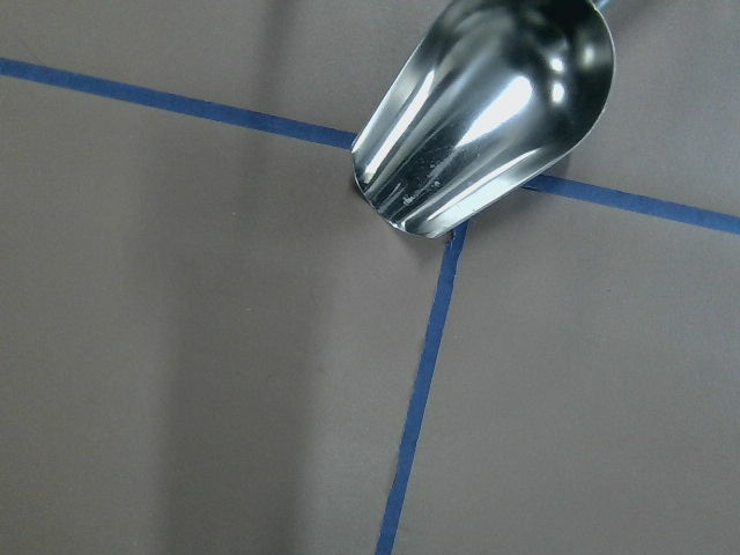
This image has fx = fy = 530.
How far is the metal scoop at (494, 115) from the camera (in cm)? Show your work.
Physical size ≈ 9.6 cm
Edge pixels: (412, 56), (558, 160)
Size in pixels = √((558 - 412)² + (160 - 56)²) = 179 px
Depth = focal length · physical size / size in pixels = 530 · 9.6 / 179 = 28.4 cm
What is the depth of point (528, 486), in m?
0.334
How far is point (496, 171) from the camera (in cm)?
29.6
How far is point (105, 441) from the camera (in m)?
0.337
